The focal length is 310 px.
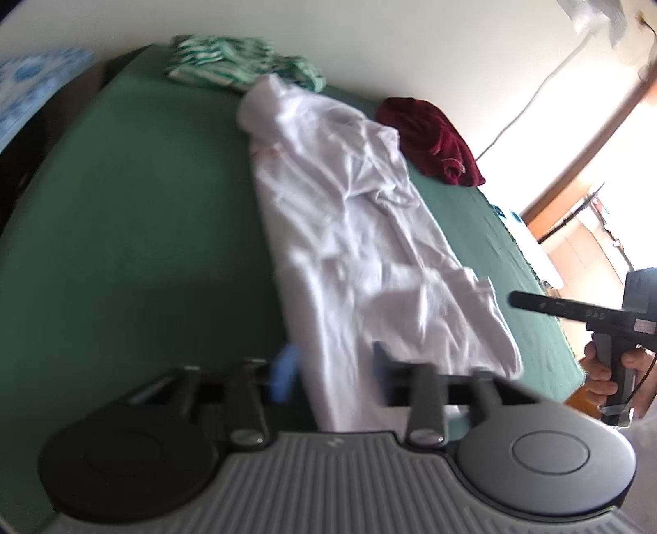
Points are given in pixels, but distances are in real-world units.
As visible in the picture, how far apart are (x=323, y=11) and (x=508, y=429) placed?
77.9 cm

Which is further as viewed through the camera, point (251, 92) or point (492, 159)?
point (492, 159)

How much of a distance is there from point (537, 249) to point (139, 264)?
141.8 cm

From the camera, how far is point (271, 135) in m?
0.308

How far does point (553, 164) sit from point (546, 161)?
0.254 ft

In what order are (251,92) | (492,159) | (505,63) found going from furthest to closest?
(492,159) → (505,63) → (251,92)

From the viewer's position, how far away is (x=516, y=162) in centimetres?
106.9

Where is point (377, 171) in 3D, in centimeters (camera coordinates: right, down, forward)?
(4.9, -11.9, 34.0)

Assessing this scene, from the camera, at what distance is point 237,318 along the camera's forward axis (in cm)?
20.2

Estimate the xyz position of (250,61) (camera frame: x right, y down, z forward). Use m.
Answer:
(-0.145, -0.365, 0.421)

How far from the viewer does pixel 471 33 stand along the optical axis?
58.8 cm

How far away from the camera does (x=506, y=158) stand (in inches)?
40.94

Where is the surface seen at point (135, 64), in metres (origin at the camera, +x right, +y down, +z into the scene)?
(-0.350, -0.369, 0.358)

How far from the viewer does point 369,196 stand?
33.2cm

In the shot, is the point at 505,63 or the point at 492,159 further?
the point at 492,159

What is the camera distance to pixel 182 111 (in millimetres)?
322

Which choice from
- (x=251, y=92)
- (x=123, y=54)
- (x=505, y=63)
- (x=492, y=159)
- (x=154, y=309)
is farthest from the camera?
(x=492, y=159)

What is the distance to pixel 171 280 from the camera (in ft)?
0.635

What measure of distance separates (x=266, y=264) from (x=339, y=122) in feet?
0.863

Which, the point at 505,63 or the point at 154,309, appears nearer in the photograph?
the point at 154,309

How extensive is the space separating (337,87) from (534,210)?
1290 mm

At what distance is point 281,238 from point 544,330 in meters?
0.424

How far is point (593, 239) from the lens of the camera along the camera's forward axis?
1.943 metres
